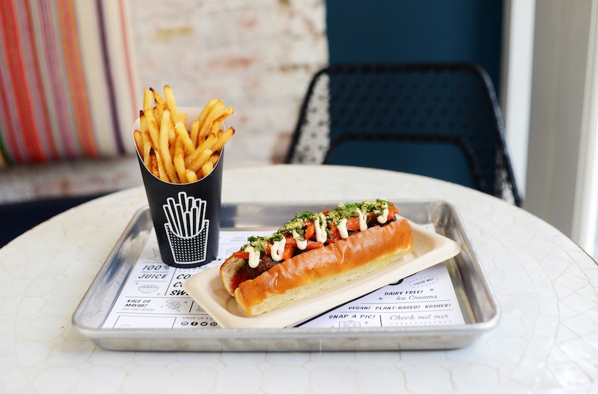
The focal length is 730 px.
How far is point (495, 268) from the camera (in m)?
0.633
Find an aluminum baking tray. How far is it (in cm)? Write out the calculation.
Position in the image: (297, 336)
Edge pixels: (79, 306), (490, 289)
Size in pixels = √((490 − 79)² + (306 − 289)²) = 411 px
Real size ≈ 30.4 cm
Distance from the camera = focal length × real size / size in pixels = 730 × 30.4 / 411 = 54.0 cm
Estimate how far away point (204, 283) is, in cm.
58.5
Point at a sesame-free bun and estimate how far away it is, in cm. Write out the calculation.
Position in the image: (318, 268)
Edge pixels: (231, 294), (412, 237)
Size in pixels = √((412 − 231)² + (294 − 237)²) = 190 px
Real size ≈ 15.4 cm
Distance from the camera = focal length × real size / size in pixels = 730 × 15.4 / 190 = 59.2 cm
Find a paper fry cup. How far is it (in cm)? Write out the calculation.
Position in the image: (185, 212)
Edge pixels: (179, 109), (190, 267)
Size in pixels = √((190 − 179)² + (267 − 109)²) = 158 px
Real size ≈ 14.1 cm
Distance from the camera = focal length × real size / size in pixels = 730 × 14.1 / 158 = 65.1 cm
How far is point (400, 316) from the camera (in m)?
0.560
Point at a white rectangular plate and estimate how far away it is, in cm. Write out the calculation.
Position in the image: (321, 300)
Edge pixels: (205, 310), (460, 249)
Size in pixels = √((460 − 205)² + (310 − 249)²) = 262 px
Real size ≈ 20.8 cm
Distance from the camera = focal length × real size / size in pixels = 730 × 20.8 / 262 = 58.0 cm
